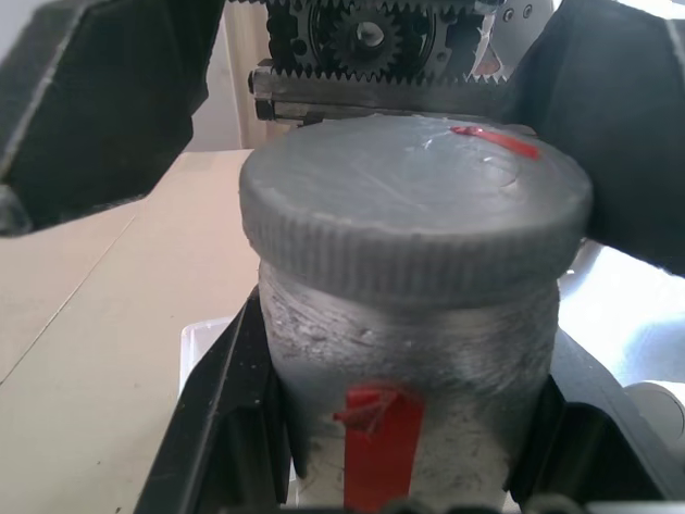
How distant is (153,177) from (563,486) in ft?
0.255

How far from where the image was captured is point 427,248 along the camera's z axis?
0.049 metres

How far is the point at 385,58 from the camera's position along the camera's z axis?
95 millimetres

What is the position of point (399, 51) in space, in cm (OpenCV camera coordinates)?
(1.2, -4.5, 9.4)

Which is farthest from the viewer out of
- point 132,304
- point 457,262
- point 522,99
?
point 132,304

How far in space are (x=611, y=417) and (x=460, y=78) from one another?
2.82 inches

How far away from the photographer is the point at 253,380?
6.1 cm

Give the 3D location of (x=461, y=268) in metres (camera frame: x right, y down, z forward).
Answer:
(0.014, 0.001, 0.050)

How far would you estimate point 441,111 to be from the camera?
0.096 meters

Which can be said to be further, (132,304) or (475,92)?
(132,304)

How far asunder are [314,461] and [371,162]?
4.7cm

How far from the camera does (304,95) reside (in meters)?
0.101

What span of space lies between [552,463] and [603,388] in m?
0.014

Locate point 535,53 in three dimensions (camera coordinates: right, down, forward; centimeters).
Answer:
(3.5, -3.7, 7.8)

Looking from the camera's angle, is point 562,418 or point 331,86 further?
point 331,86

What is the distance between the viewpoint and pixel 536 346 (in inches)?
2.28

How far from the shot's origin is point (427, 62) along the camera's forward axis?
9.4 centimetres

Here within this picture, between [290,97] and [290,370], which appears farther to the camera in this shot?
[290,97]

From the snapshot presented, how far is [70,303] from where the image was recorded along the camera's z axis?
337 millimetres

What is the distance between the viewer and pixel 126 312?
0.323 m

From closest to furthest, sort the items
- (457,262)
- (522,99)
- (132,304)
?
(457,262) < (522,99) < (132,304)

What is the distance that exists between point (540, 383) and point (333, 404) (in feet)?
0.100
